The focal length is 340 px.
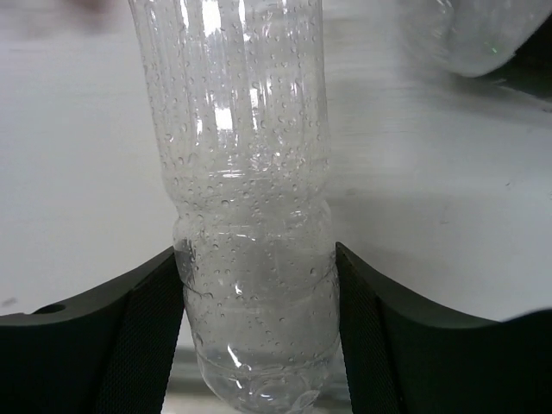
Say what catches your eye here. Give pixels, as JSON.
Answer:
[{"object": "plain clear bottle", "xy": [246, 172]}]

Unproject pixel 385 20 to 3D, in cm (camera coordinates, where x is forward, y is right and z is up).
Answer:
(16.2, 5.3, 9.3)

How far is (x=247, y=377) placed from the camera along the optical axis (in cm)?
13.2

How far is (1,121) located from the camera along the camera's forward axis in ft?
0.714

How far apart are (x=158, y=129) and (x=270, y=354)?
0.134m

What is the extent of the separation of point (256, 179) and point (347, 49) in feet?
0.303

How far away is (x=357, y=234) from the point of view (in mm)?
193

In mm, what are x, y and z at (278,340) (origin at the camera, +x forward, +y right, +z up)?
(130, 1, -49)

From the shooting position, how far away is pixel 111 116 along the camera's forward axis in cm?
20.3

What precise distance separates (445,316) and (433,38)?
143 millimetres

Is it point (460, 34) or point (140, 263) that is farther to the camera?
point (140, 263)

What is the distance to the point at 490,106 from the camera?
0.537ft

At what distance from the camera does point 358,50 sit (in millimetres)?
168

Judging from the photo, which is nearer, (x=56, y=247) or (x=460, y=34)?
(x=460, y=34)

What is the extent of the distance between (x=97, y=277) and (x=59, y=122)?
0.350 ft

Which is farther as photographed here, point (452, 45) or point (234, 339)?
point (452, 45)

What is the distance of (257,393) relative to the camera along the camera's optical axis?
0.434 feet

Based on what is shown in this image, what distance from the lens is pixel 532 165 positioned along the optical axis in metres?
0.167
